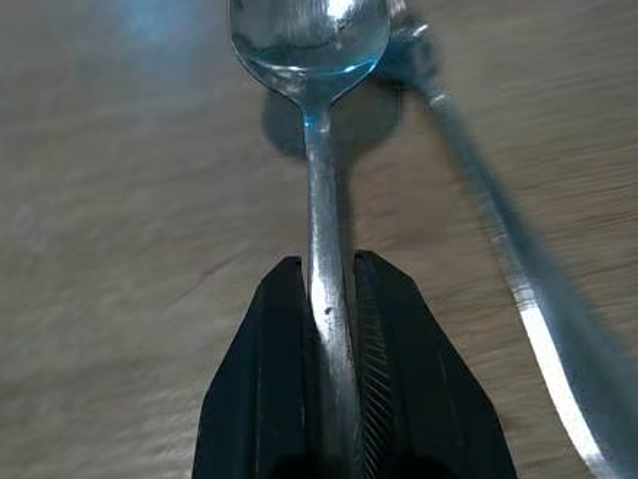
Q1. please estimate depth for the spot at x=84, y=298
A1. Somewhere near 131 mm.

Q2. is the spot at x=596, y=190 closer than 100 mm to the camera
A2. No.

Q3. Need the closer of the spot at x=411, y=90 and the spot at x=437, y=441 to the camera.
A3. The spot at x=437, y=441 is in front.

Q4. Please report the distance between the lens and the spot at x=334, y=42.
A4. Maybe 129 mm.

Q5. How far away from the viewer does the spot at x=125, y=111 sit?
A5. The spot at x=125, y=111 sits about 171 mm away.

